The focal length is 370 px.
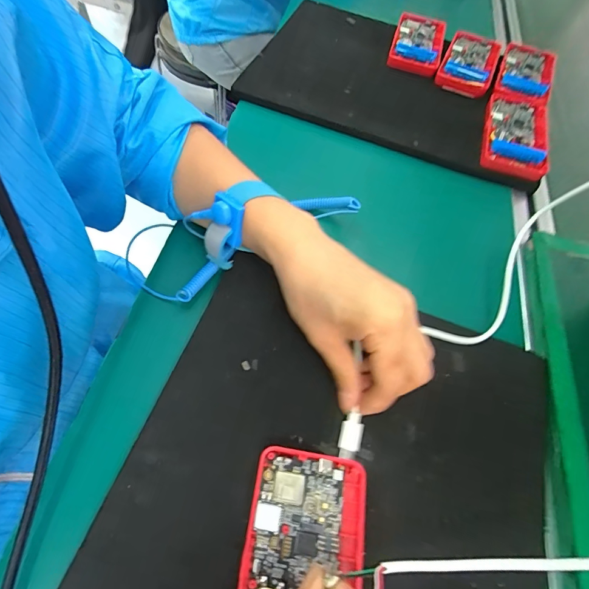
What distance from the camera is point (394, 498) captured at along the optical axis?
8.89 inches

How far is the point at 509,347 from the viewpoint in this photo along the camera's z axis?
0.942ft

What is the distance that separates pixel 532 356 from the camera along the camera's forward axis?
0.284 m

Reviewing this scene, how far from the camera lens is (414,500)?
0.227 m

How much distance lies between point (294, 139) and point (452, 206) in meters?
0.191

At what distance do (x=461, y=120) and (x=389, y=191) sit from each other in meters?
0.113

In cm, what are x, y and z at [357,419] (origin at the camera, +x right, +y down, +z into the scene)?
(4.0, 8.0, 23.8)

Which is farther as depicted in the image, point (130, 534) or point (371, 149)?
point (371, 149)

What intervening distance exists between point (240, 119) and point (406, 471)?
15.52 inches

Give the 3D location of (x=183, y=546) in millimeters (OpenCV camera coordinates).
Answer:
(-60, 136, 199)

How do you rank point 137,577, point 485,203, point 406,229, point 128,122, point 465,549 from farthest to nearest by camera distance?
1. point 406,229
2. point 485,203
3. point 128,122
4. point 465,549
5. point 137,577

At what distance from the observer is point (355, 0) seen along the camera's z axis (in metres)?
0.627

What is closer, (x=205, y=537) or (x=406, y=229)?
(x=205, y=537)

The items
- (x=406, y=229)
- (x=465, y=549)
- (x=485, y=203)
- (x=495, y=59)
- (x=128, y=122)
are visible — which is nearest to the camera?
(x=465, y=549)

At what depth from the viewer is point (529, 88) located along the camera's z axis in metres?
0.439

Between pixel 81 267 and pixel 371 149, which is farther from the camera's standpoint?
pixel 371 149

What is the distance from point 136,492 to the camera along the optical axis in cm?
21.0

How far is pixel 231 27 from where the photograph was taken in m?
0.730

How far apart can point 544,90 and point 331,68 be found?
25.3 cm

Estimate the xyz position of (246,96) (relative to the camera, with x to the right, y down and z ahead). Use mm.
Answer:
(-54, -222, 401)

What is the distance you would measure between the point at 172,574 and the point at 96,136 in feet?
0.808

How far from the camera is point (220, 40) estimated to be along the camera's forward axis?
739 millimetres

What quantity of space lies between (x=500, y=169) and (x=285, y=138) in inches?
9.12
